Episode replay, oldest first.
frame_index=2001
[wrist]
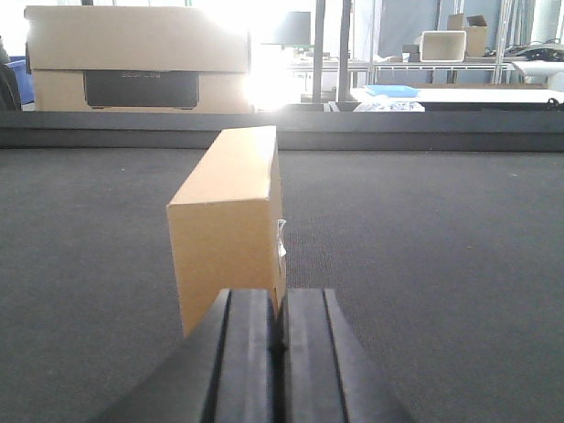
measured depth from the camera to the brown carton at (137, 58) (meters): 0.930
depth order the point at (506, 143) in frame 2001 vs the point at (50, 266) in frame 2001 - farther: point at (506, 143) in frame 2001
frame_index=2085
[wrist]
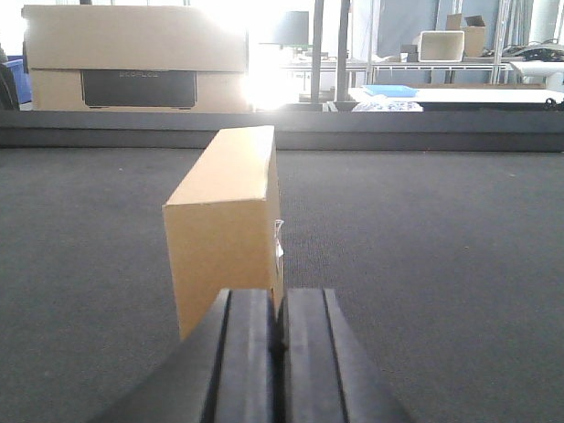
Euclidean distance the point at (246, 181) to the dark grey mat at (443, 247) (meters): 0.340
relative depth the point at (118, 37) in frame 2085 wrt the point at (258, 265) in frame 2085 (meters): 0.664
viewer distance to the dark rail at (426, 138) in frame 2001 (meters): 0.976
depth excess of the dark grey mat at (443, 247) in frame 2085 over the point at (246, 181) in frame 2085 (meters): 0.263
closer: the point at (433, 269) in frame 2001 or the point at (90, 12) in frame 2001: point at (433, 269) in frame 2001
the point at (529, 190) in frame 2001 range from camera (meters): 0.728
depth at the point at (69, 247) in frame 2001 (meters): 0.528
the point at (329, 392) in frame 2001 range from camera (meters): 0.078
